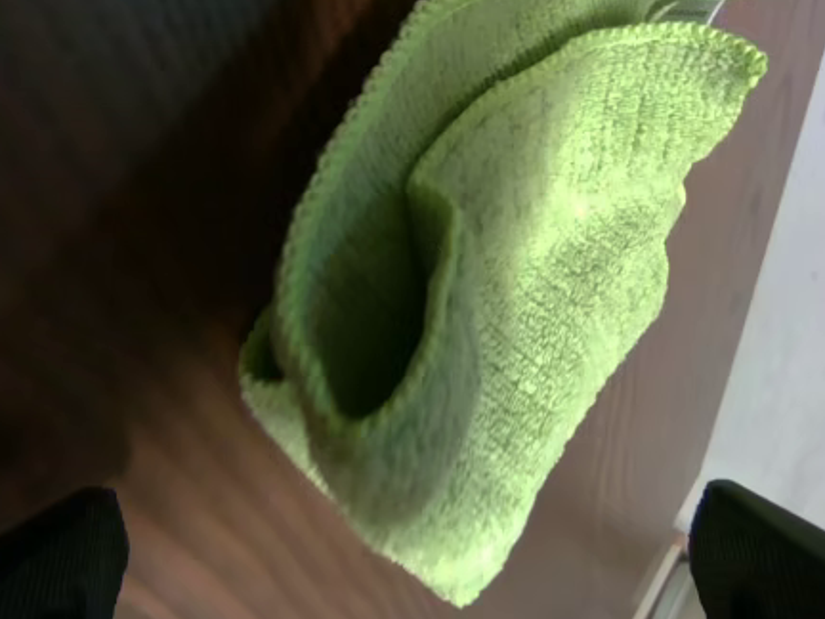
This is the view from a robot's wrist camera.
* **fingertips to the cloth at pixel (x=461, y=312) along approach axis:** 0.013 metres
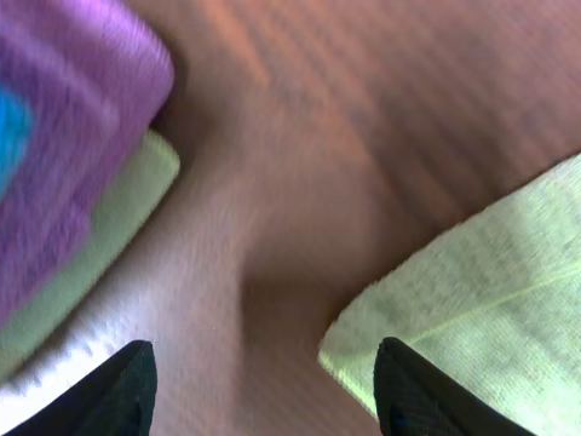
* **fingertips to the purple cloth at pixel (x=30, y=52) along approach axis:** 0.030 metres
